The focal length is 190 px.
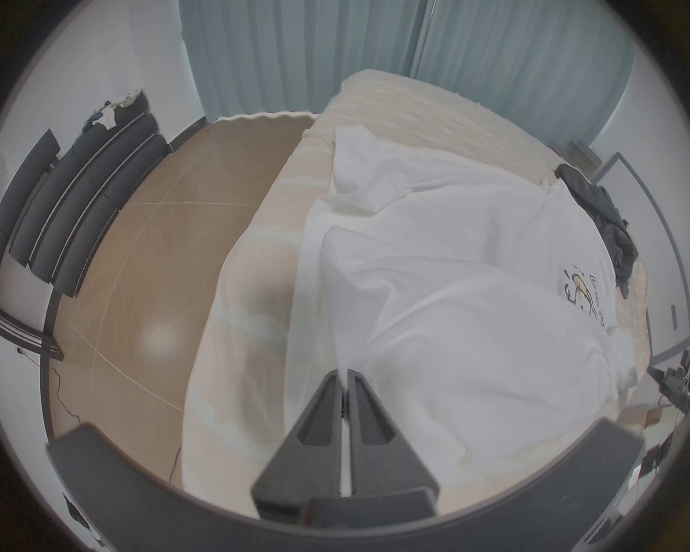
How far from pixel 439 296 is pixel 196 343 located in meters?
0.674

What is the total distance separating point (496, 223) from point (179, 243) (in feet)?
3.202

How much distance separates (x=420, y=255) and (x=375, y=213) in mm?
55

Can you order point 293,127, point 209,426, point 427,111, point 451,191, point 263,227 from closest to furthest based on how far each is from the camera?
1. point 209,426
2. point 263,227
3. point 451,191
4. point 427,111
5. point 293,127

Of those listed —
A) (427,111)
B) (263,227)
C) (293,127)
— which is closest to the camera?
(263,227)

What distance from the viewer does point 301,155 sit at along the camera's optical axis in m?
0.228

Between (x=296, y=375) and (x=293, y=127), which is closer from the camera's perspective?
(x=296, y=375)

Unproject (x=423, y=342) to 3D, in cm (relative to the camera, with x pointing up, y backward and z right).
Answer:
(-4.0, -10.2, 4.7)

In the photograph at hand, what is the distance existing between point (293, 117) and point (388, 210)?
1581mm

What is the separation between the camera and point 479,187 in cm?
21.3

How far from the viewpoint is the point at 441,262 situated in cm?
13.1

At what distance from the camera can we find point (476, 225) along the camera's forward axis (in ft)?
0.577

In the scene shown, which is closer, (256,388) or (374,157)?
(256,388)

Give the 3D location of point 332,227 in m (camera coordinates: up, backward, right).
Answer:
(0.039, -0.149, -0.010)

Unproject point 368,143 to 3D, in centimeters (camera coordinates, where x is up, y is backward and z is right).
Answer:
(17.5, -21.5, 3.2)

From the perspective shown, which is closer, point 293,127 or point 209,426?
point 209,426

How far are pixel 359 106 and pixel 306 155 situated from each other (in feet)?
0.797

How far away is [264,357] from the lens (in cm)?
10.9

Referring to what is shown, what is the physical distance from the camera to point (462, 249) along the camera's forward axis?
157 mm

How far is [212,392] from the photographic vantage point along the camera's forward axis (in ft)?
0.321

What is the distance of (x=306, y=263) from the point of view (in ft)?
0.441

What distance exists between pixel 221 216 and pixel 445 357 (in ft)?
2.885

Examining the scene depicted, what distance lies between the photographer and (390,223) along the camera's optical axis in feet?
0.528
